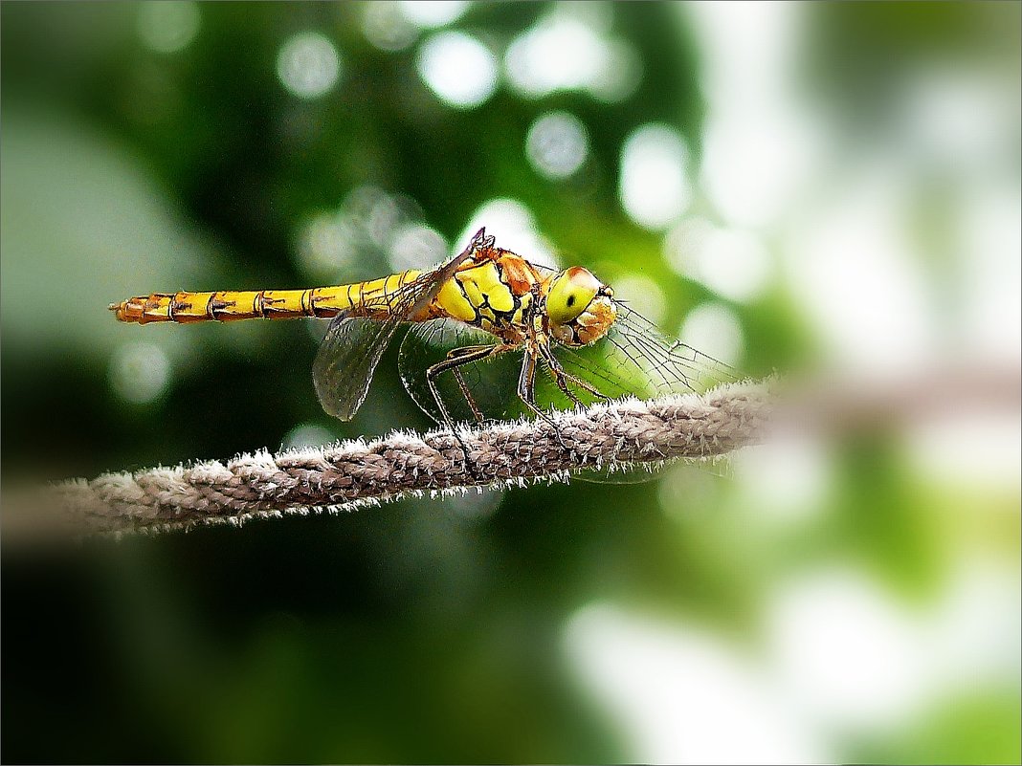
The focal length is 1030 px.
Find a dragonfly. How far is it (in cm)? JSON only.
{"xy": [467, 335], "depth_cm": 8.1}
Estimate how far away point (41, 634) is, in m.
0.089
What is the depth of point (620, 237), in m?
0.090
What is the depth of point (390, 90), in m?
0.098
